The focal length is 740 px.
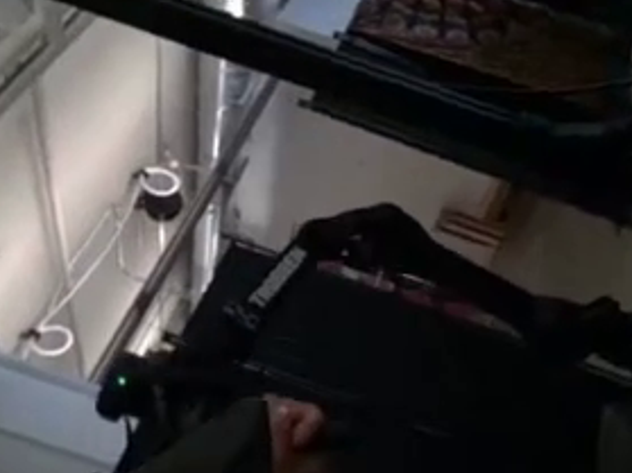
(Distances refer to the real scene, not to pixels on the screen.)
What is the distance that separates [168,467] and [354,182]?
556.4 cm

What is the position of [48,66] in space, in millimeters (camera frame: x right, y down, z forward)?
(-1143, -722, 3362)

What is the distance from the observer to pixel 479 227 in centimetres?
589.7

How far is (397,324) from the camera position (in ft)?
8.933

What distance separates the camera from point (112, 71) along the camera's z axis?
169.63 inches

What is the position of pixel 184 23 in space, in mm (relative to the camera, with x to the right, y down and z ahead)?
(-122, -199, 731)

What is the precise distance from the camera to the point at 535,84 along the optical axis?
3.794 m

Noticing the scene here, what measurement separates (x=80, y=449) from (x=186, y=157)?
321.3 cm

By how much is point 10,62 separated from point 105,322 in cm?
209.7

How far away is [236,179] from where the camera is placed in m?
5.689

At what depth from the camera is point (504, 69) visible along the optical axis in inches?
150.63

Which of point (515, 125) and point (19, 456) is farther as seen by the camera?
point (19, 456)

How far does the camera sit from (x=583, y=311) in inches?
34.96

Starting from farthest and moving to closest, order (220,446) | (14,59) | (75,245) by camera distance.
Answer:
(75,245), (14,59), (220,446)

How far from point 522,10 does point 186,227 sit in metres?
2.574

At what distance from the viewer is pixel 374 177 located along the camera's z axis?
5575 millimetres

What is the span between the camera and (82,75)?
400.8 cm

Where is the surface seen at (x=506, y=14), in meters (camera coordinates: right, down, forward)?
(1.037, -1.193, 4.048)

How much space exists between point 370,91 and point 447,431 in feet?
6.617

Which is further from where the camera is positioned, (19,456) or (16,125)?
(16,125)

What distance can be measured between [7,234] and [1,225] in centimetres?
7.9

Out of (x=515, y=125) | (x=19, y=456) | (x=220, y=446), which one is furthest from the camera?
(x=19, y=456)
